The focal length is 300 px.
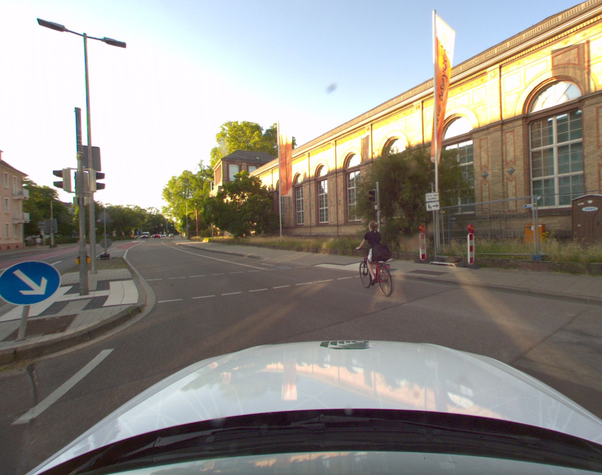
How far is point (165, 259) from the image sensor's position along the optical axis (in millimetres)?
19717

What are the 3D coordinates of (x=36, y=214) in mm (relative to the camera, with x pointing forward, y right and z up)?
(65385, -50500, 4585)

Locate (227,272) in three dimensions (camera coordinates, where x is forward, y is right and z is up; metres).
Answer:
(12.25, -2.81, -1.33)

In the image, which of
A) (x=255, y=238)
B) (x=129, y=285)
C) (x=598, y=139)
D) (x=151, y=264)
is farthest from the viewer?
(x=255, y=238)

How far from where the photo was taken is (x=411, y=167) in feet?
42.6

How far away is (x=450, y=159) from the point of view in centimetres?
1235

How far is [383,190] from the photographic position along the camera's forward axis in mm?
14380

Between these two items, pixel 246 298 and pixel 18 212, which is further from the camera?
pixel 18 212

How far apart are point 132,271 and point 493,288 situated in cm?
1214

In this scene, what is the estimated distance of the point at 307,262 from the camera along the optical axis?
15079mm

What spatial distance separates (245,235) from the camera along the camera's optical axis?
33.9 m

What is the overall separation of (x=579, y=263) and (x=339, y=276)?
22.6 feet

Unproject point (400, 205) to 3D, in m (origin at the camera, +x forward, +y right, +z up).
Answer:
(15.89, 5.53, 1.75)

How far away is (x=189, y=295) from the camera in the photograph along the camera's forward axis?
313 inches

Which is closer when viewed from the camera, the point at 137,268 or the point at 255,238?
the point at 137,268

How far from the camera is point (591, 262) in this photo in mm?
7108

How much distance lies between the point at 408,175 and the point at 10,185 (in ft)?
187

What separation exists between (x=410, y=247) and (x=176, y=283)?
9.17 meters

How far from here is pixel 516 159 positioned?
13.2 m

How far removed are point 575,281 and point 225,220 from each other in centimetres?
3546

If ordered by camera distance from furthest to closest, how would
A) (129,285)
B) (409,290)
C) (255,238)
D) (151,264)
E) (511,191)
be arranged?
(255,238), (151,264), (511,191), (129,285), (409,290)

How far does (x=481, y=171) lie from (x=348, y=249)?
8.26 metres
